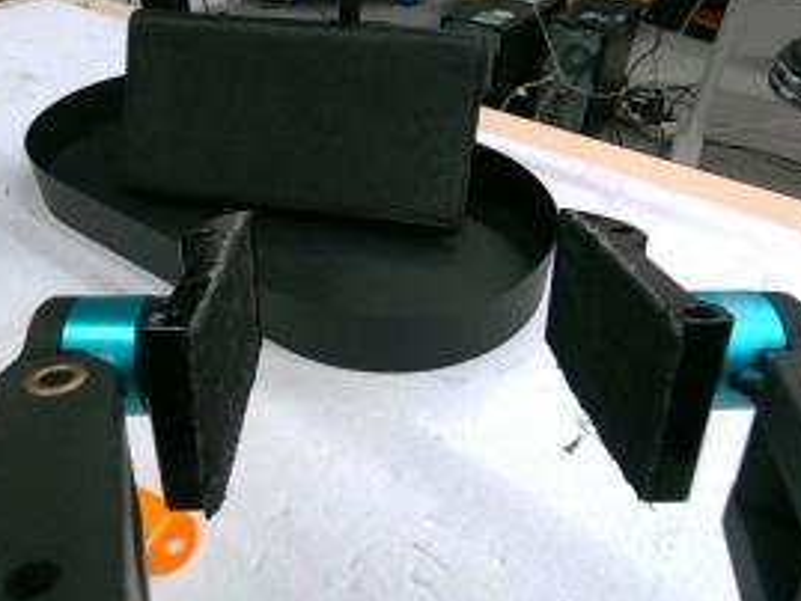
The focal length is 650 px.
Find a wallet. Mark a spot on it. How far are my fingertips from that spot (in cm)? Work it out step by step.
Where the fingertips would meet: pixel (405, 334), depth ≈ 11.2 cm
Wallet: pixel (299, 114), depth ≈ 32.3 cm
Forward = object depth − fingertip depth = 32.3 − 11.2 = 21.1 cm
Right of the fingertips ≈ -3.6 cm
Down from the fingertips ≈ -9.7 cm
Straight-line distance = √(forward² + right² + down²) = √(21.1² + (-3.6)² + (-9.7)²) = 23.5 cm
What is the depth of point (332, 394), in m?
0.246
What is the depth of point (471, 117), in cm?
30.9
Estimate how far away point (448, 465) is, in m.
0.222
